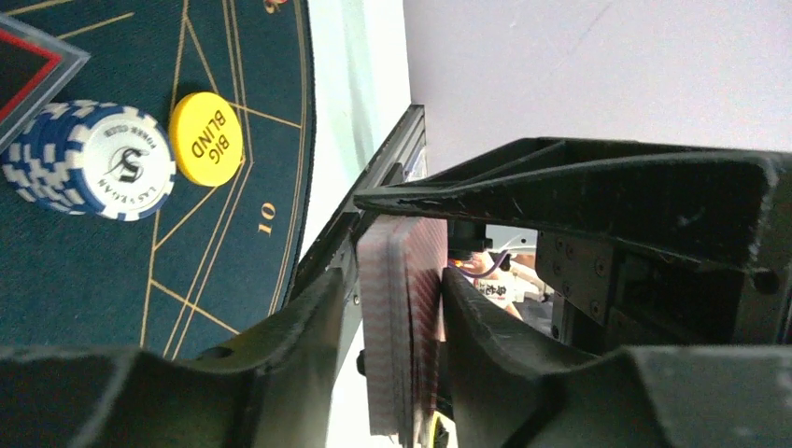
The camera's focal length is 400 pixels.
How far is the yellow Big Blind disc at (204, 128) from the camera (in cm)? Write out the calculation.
Real span: about 4.9 cm
Edge pixels: (194, 93), (220, 183)
Span in the image = sqrt((220 - 194)^2 + (183 - 93)^2) = 94 px
Distance from the camera = focal length * real span / span in the image = 400 * 4.9 / 94 = 20.9 cm
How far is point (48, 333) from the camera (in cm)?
14.8
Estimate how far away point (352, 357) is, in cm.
47.2
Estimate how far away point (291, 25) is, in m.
0.296
